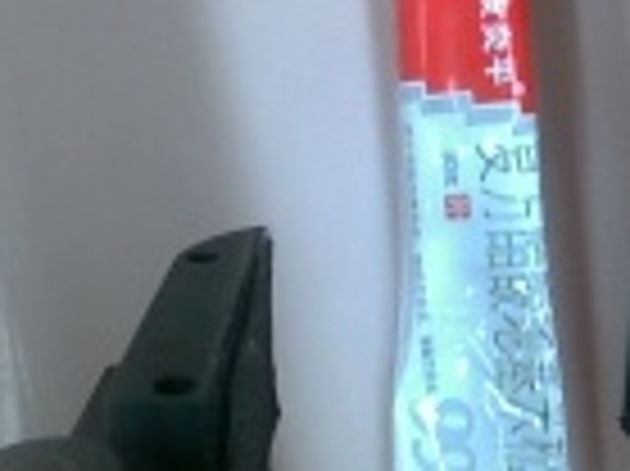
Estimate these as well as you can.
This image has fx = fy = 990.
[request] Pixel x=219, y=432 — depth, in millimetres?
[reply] 76 millimetres.
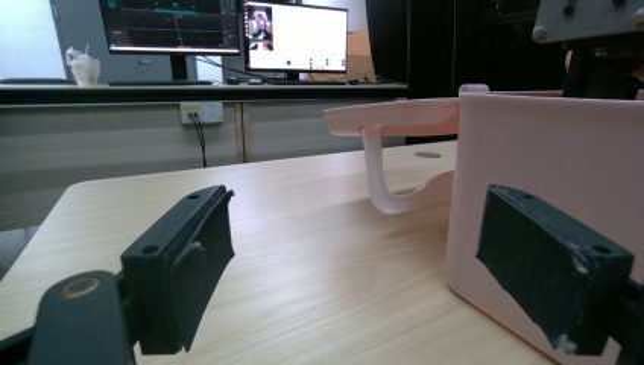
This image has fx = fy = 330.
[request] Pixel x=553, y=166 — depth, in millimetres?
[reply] 166 millimetres.
